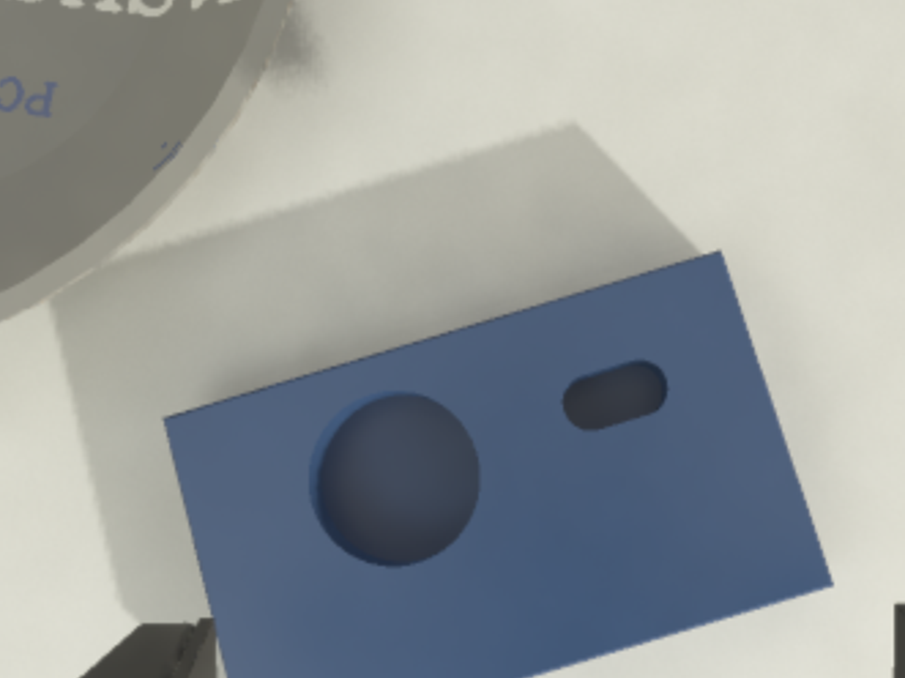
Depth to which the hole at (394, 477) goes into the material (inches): 0.5
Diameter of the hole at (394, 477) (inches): 1.0
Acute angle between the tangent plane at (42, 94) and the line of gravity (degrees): 90
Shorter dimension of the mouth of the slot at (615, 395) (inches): 0.3
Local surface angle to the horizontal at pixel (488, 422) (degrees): 0
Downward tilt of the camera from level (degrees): 83
